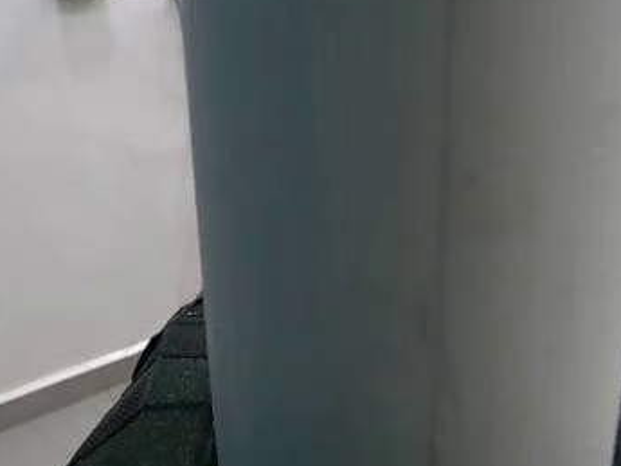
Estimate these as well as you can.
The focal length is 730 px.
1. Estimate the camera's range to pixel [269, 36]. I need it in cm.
5.7 centimeters
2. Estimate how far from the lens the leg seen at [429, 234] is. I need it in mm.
57 millimeters
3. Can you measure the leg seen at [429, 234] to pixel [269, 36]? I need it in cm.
2.0 centimeters
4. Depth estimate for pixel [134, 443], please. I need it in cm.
6.5 centimeters
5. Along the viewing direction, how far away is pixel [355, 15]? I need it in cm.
5.3 centimeters
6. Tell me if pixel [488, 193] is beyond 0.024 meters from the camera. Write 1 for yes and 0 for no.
1
